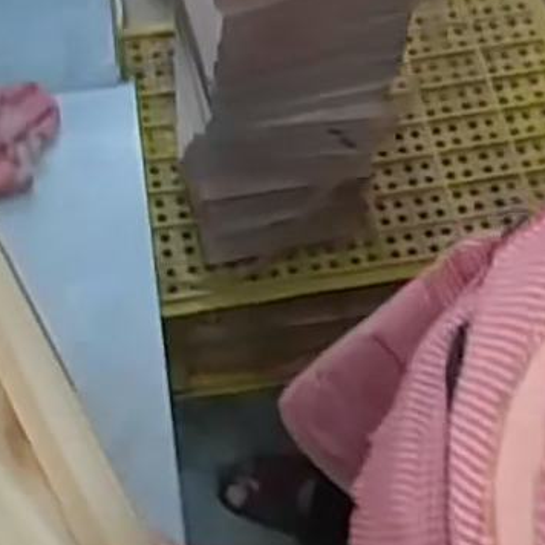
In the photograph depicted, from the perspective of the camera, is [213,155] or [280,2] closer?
[280,2]

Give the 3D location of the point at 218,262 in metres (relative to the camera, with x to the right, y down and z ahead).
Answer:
(-0.063, -0.012, 1.104)

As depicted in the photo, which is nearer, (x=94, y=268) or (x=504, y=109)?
(x=94, y=268)

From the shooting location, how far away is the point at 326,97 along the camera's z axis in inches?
34.15

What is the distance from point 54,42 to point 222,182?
0.246 m

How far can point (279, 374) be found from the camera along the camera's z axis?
134.4 cm

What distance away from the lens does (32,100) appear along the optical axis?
700 mm

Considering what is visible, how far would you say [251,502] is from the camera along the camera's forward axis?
1.234 meters

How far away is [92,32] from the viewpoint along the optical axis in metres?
0.748

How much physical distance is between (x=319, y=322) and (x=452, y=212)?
0.674 ft

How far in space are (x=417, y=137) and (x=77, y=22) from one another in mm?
557

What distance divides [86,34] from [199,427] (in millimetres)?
914

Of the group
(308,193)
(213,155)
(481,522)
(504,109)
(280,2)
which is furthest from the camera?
(504,109)

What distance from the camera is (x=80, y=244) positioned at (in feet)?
2.232

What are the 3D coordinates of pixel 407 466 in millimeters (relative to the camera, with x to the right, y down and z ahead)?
(61, 88, 447)

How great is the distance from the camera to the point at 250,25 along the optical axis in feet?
2.402

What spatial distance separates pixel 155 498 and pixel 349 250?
58.0cm

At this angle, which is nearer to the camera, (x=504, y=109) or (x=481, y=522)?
(x=481, y=522)

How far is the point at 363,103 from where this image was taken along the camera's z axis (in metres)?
0.883

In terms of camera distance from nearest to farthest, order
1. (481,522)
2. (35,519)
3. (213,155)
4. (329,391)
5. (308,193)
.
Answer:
(481,522)
(35,519)
(329,391)
(213,155)
(308,193)

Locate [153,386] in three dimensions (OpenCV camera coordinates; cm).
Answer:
(-7.9, 7.5, 64.1)

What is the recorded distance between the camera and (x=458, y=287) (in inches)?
21.17

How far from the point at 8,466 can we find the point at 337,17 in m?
0.501
